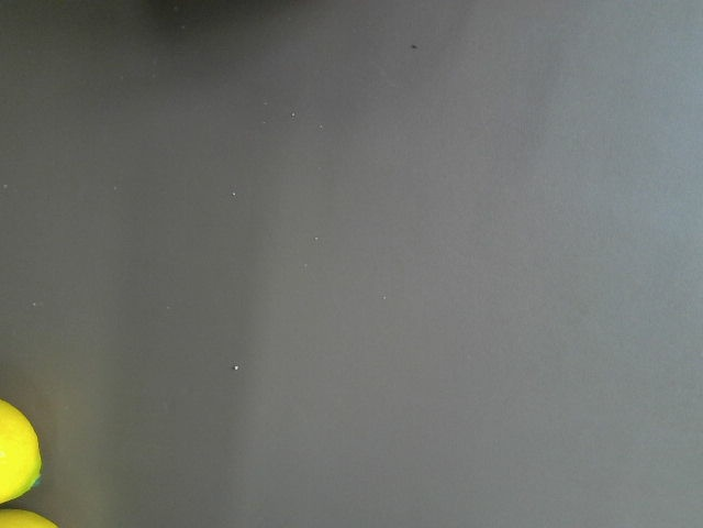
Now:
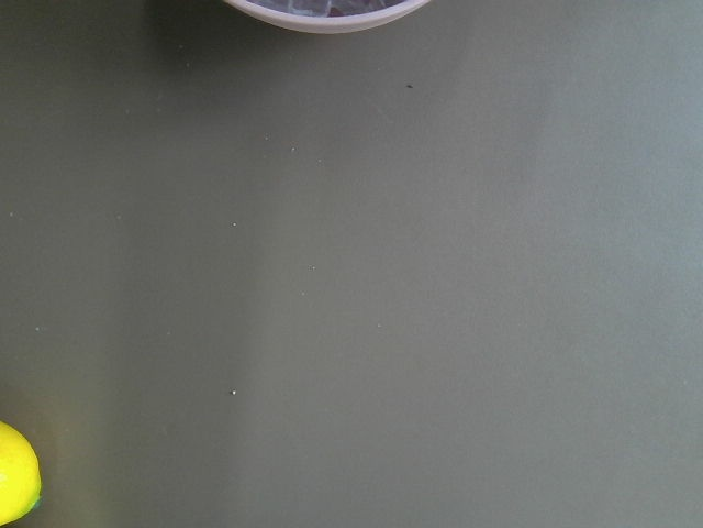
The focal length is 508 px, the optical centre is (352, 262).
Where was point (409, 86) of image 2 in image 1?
[413, 46]
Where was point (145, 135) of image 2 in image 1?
[140, 102]
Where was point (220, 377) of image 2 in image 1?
[221, 352]
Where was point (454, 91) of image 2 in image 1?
[460, 51]
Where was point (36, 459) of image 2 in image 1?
[35, 435]
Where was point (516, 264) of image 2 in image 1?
[527, 232]
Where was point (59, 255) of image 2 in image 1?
[55, 228]
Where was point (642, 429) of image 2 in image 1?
[657, 403]
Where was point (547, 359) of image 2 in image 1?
[559, 331]
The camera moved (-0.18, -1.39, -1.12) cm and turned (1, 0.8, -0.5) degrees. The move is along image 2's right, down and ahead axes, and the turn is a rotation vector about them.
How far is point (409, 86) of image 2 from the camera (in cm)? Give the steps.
Match in image 1: (413, 46)
Lens distortion: small
Corrected for the turn = (413, 46) rotated by (-1, -0.8, 0.5) degrees = (407, 57)
Disparity in y = 57 - 86 = -29 px
Pixels from centre = 57 - 262 = -205 px
Depth = (focal length * move down - pixels from centre * move ahead) / disparity = (508 * (-1.39) - (-205) * (-1.12)) / (-29) = (-706.12 - 229.6) / (-29) = -935.72 / (-29) = 32.3 cm
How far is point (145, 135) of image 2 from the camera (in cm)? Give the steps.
Match in image 1: (140, 102)
Lens distortion: small
Corrected for the turn = (140, 102) rotated by (-1, -0.8, 0.5) degrees = (134, 109)
Disparity in y = 109 - 135 = -26 px
Pixels from centre = 109 - 262 = -153 px
Depth = (focal length * move down - pixels from centre * move ahead) / disparity = (508 * (-1.39) - (-153) * (-1.12)) / (-26) = (-706.12 - 171.36) / (-26) = -877.48 / (-26) = 33.7 cm
